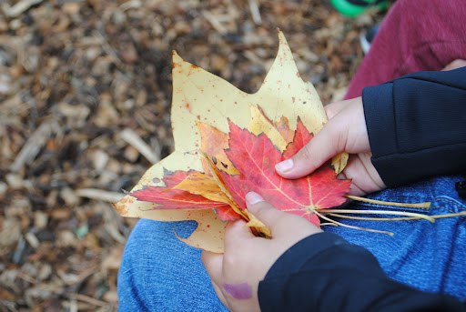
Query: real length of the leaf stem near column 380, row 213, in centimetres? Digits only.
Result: 7.0
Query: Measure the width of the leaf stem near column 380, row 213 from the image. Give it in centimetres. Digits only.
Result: 0.2
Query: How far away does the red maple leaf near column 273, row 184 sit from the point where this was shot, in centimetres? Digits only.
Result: 31.6
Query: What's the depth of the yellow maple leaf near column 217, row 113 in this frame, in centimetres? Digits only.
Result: 33.6
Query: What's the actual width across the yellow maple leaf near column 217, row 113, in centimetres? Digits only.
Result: 14.9
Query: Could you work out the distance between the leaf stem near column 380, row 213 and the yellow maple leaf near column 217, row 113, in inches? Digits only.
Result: 4.8
